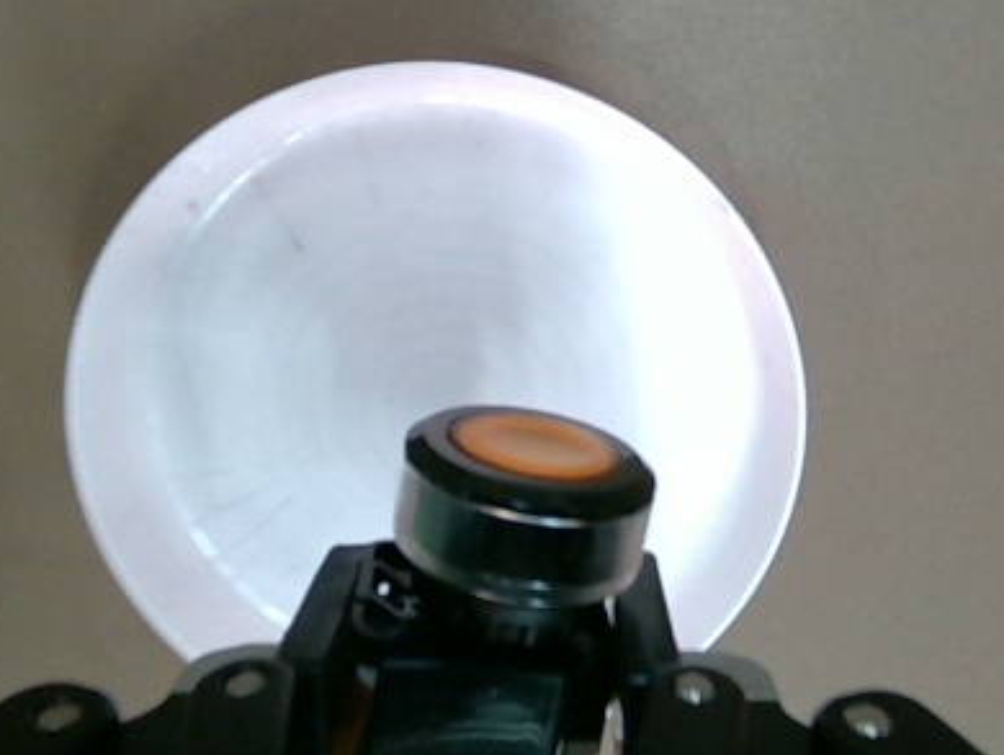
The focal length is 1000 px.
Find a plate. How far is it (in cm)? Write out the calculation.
Position in the image: (395, 243)
Opposite edges: (67, 363), (798, 351)
Span in pixels = √((798 - 67)² + (363 - 351)²) = 731 px
True span ≈ 17.9 cm
Distance from the camera = focal length · true span / span in pixels = 1000 · 17.9 / 731 = 24.5 cm
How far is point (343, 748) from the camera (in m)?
0.14
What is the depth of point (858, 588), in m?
0.28
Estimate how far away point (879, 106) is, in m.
0.25
